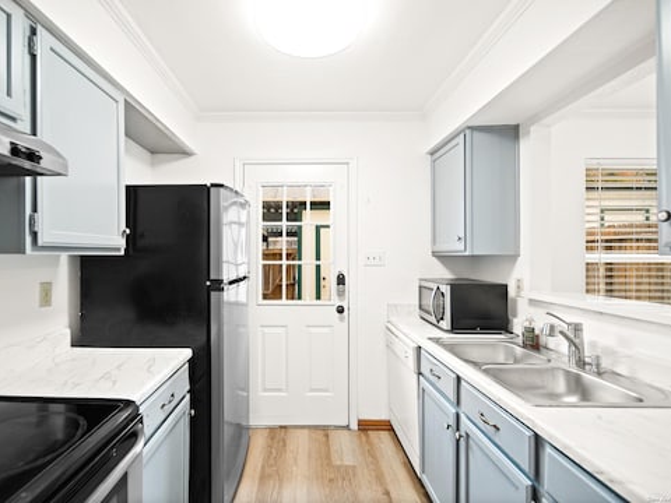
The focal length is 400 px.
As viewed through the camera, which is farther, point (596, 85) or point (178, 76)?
point (178, 76)

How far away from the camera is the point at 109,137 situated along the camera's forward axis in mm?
1603

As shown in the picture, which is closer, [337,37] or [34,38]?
[34,38]

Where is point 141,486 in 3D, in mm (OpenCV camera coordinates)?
(-618, 750, 1233)

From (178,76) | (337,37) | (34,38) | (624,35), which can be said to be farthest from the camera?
(178,76)

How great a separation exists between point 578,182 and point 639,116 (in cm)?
69

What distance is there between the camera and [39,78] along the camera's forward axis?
117 centimetres

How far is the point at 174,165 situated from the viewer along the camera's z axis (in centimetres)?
297

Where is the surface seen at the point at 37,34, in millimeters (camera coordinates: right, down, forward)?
(-924, -672, 1169)

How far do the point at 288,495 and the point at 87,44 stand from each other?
2.36m

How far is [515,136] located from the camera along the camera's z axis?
254 cm

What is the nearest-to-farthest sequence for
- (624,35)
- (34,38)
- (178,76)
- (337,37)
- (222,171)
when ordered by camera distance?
(34,38)
(624,35)
(337,37)
(178,76)
(222,171)

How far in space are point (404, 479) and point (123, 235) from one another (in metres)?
2.07

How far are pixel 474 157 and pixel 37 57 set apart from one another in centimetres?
221

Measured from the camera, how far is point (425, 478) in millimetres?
2209

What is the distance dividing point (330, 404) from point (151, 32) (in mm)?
2653

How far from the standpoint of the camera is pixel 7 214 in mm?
1119

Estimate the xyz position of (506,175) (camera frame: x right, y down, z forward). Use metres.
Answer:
(1.02, -0.46, 2.54)

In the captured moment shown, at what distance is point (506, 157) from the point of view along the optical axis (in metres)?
2.54

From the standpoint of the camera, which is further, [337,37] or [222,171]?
[222,171]

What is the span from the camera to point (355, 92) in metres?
2.69

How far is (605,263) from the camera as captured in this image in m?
2.85

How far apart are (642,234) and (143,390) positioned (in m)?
3.15
